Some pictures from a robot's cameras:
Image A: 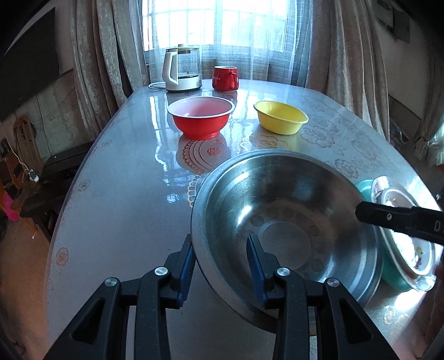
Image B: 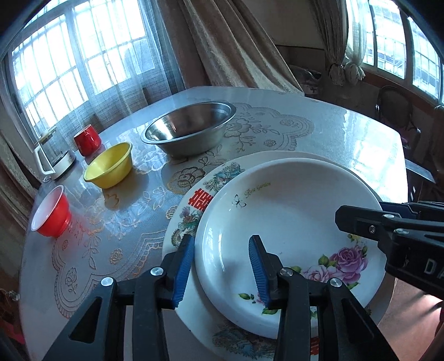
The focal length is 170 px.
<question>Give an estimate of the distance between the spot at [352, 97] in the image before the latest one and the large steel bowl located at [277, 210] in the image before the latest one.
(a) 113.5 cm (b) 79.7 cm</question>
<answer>(a) 113.5 cm</answer>
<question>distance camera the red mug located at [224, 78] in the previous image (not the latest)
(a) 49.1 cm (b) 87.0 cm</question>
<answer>(a) 49.1 cm</answer>
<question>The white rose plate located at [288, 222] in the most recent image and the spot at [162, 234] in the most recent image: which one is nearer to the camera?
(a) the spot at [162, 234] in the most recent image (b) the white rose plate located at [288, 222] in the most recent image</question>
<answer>(b) the white rose plate located at [288, 222] in the most recent image</answer>
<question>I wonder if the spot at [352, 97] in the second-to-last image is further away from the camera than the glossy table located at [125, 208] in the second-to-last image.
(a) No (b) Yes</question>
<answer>(b) Yes</answer>
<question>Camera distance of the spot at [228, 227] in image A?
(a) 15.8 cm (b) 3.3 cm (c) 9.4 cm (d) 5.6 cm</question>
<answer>(a) 15.8 cm</answer>
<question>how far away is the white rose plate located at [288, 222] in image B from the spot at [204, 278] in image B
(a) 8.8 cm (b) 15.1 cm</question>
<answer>(a) 8.8 cm</answer>
